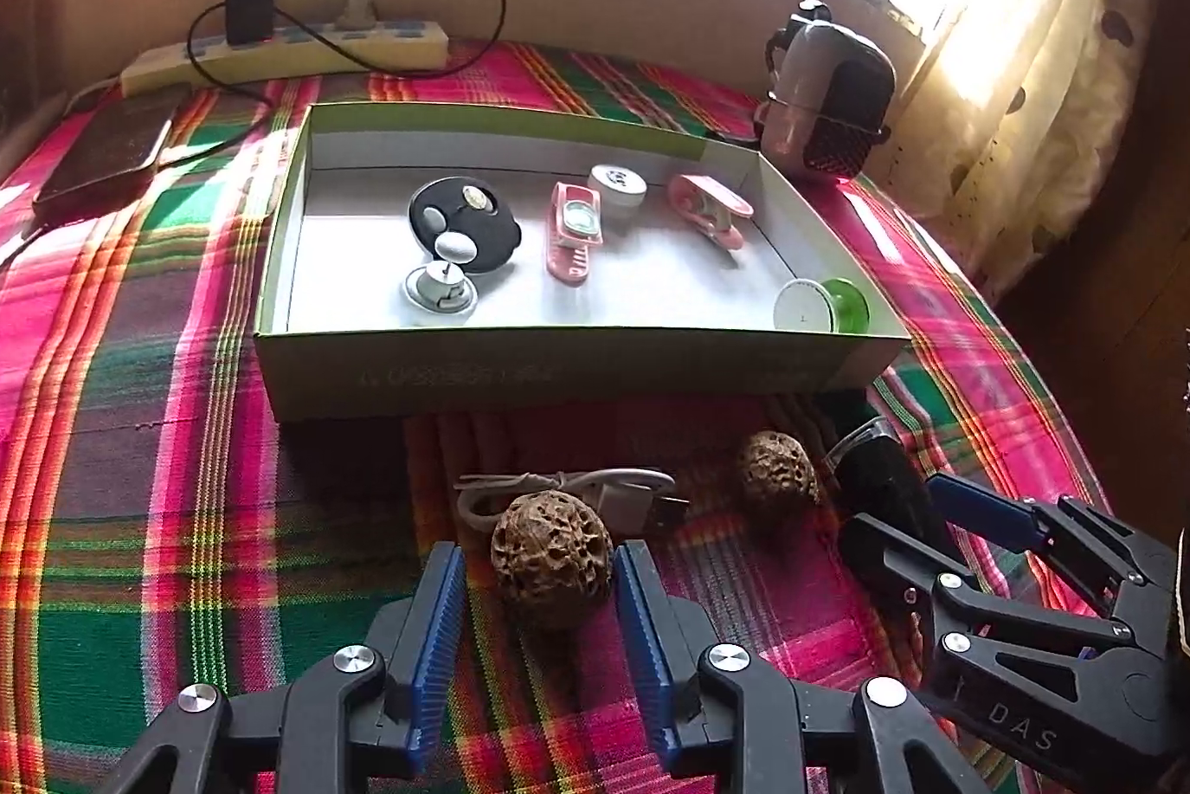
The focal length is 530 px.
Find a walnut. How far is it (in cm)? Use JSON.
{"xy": [549, 549], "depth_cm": 10.9}
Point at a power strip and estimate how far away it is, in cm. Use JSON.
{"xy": [400, 45], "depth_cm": 30.7}
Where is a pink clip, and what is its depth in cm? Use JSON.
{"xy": [703, 201], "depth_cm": 23.9}
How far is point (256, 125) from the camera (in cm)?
24.2
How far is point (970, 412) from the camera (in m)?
0.229
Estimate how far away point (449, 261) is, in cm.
15.0
